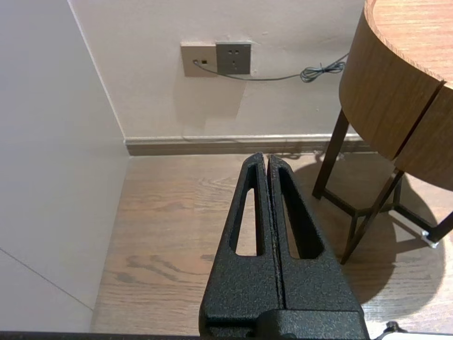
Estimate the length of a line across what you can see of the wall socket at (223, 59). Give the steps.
Real size ≈ 17.1 cm
Edge pixels: (182, 59), (250, 59)
Size in the image = 250 − 182 = 68 px
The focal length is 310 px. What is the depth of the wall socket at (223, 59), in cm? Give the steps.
Depth = focal length × real size ÷ size in the image = 310 × 17.1 ÷ 68 = 78.0 cm
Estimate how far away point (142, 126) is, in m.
0.967
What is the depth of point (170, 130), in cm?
98.4
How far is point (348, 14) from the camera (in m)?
0.693
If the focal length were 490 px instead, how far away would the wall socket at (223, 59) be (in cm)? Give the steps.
Depth = focal length × real size ÷ size in the image = 490 × 17.1 ÷ 68 = 123.2 cm
